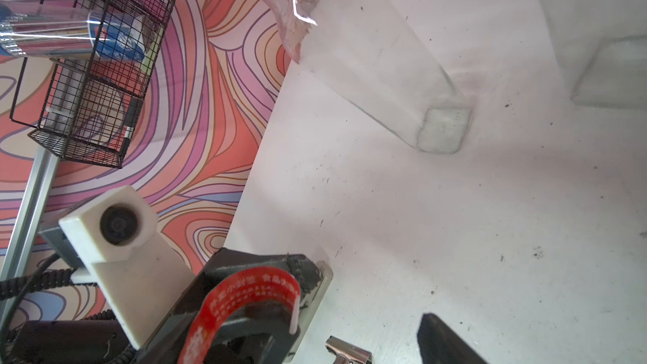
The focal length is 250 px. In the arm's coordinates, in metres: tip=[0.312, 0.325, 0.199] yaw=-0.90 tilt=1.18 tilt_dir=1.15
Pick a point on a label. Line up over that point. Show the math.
Label: pixel (237, 302)
Where the gripper would land: (482, 331)
Gap right in the image ~ -0.025 m
Gap up in the image ~ 0.008 m
Image right, in the arm's axes = (cos(yaw), sin(yaw)) = (cos(-0.90), sin(-0.90)) = (0.622, -0.783)
Image up, in the arm's axes = (-sin(yaw), cos(yaw)) = (0.783, 0.622)
Move = gap right * image right + gap up * image up = -0.025 * (0.622, -0.783) + 0.008 * (0.783, 0.622) = (-0.009, 0.025) m
Goal = tip + move = (0.312, 0.325) + (-0.009, 0.025) = (0.303, 0.350) m
Length of the move = sqrt((-0.009)**2 + 0.025**2) = 0.027 m
Lined up already (within 0.02 m)? 0.027 >= 0.02, so no
